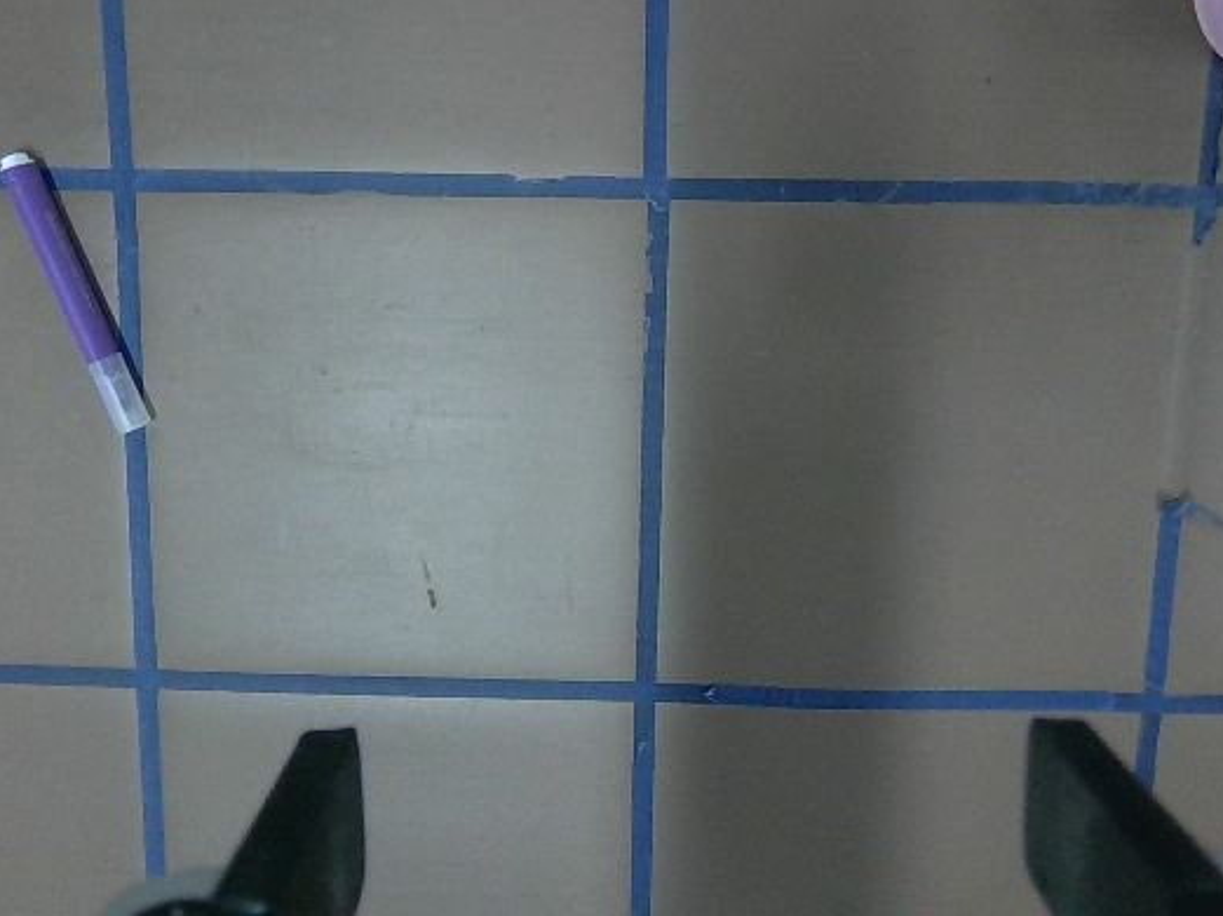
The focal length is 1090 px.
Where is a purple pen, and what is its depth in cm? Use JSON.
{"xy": [76, 292], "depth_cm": 49.8}
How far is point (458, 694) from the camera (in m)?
0.530
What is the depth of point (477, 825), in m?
0.540
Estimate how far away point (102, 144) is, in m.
0.494
